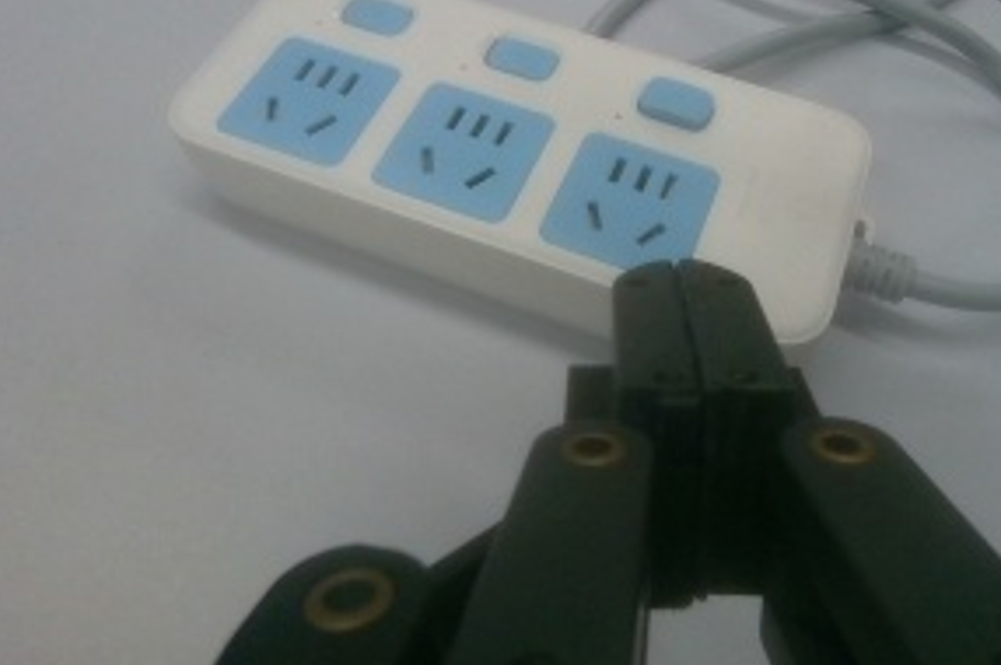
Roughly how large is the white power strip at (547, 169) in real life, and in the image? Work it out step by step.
Real span ≈ 16.5 cm
Edge pixels: (204, 64), (846, 262)
Apparent span = sqrt((846 - 204)^2 + (262 - 64)^2) = 672 px
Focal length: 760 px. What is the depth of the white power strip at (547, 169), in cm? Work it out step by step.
Distance = focal length * real span / apparent span = 760 * 16.5 / 672 = 18.7 cm
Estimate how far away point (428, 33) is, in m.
0.20
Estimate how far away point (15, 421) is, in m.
0.17
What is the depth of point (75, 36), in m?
0.23
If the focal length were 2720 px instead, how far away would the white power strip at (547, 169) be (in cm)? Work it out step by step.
Distance = focal length * real span / apparent span = 2720 * 16.5 / 672 = 66.8 cm
